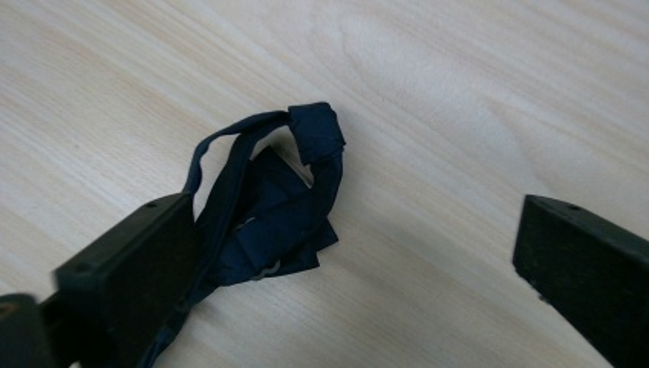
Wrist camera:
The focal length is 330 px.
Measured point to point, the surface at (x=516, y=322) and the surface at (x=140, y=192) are 6.7 inches apart.
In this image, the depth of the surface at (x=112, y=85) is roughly 5.9 inches.
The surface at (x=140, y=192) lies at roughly 5.8 inches from the camera.
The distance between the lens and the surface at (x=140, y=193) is 5.8 inches.
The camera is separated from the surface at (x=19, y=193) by 6.0 inches.
